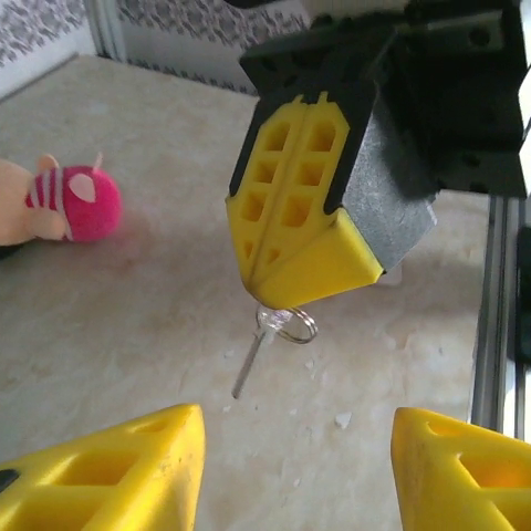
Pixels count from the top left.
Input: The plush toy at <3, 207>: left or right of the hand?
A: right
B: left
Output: B
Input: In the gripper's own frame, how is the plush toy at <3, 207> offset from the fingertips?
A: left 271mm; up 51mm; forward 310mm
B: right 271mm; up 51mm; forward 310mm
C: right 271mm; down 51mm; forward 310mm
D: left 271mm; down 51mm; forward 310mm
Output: D
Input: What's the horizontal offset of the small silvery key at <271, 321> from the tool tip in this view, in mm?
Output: Left 9mm
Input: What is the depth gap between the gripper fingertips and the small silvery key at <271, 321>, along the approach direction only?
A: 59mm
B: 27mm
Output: A
